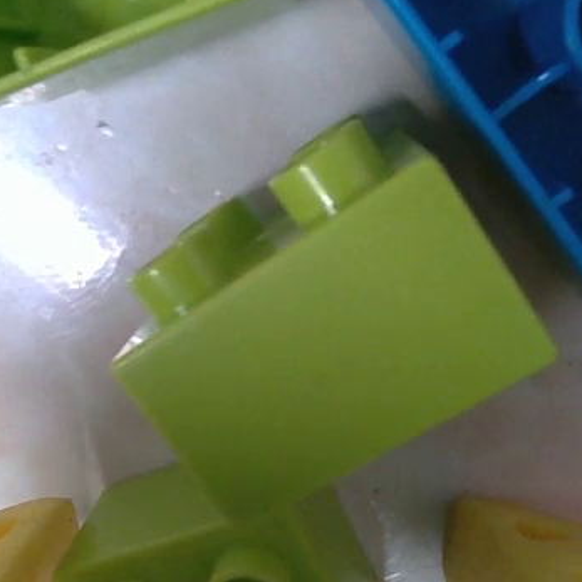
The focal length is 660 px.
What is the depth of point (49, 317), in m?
0.089
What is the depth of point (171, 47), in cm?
7.5
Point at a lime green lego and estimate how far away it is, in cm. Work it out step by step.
Pixel: (324, 329)
Opposite edges: (157, 424), (476, 223)
Span in the image = √((476 − 157)² + (424 − 223)²) = 377 px
True span ≈ 3.1 cm
Depth = focal length × true span ÷ span in the image = 660 × 3.1 ÷ 377 = 5.4 cm
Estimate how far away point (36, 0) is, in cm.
7.1
